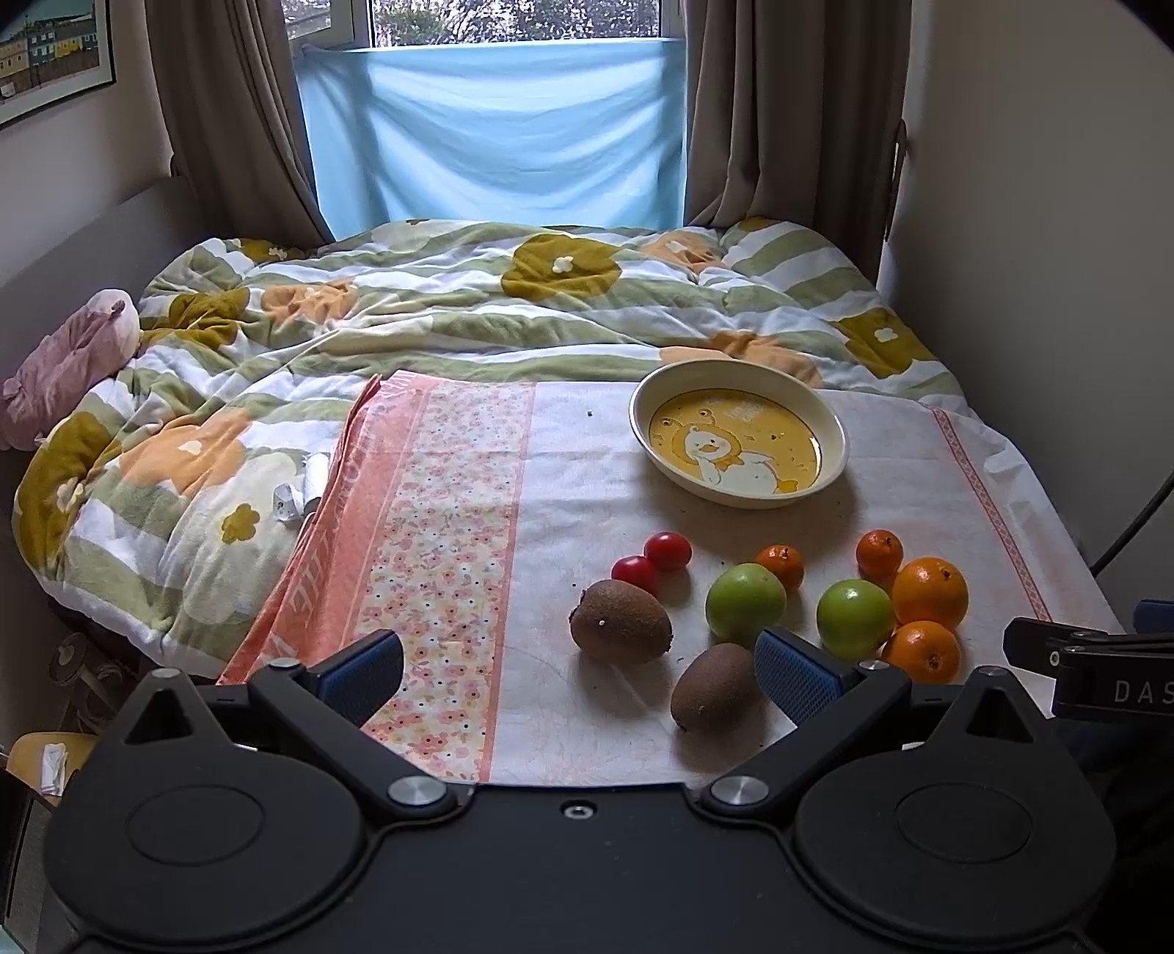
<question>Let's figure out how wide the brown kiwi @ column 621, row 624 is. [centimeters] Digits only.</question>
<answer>6.1</answer>
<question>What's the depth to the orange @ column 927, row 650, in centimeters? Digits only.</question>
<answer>28.4</answer>
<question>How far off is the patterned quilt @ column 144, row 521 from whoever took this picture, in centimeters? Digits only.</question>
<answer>63.1</answer>
